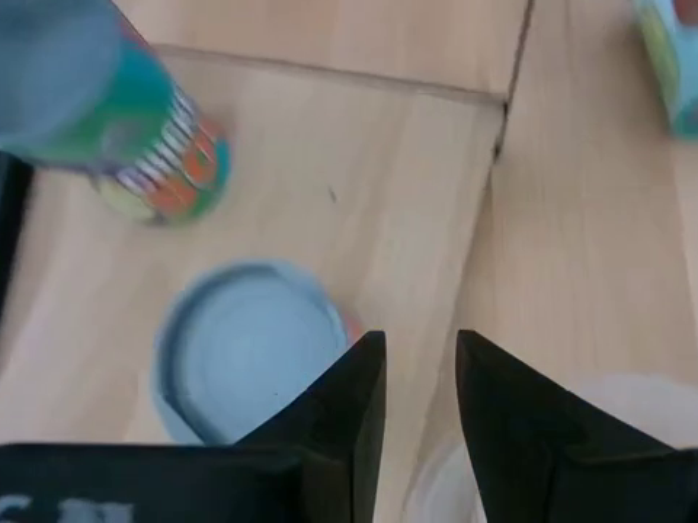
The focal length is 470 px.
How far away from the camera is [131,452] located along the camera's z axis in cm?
3.6

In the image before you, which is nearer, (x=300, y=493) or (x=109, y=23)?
(x=300, y=493)

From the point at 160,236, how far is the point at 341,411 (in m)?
0.190

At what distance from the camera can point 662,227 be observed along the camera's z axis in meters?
0.226

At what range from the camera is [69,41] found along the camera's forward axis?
0.169 m

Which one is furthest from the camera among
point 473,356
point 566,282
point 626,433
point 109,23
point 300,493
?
point 566,282

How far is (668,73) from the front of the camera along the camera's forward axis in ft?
0.701

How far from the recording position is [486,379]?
81 mm

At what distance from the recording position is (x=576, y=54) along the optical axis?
260 mm

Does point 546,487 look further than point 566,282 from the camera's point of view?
No

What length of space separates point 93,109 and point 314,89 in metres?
0.109

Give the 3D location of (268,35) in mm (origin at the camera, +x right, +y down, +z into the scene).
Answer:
(-51, -145, 306)

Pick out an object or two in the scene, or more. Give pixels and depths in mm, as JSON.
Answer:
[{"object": "blurred can", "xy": [87, 108], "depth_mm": 155}]

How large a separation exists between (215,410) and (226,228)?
0.322 ft

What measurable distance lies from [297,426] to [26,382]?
21.9cm

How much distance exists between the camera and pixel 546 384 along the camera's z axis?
0.076 m

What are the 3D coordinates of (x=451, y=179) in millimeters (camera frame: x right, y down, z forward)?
(46, -37, 208)

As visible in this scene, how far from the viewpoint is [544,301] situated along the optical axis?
229mm
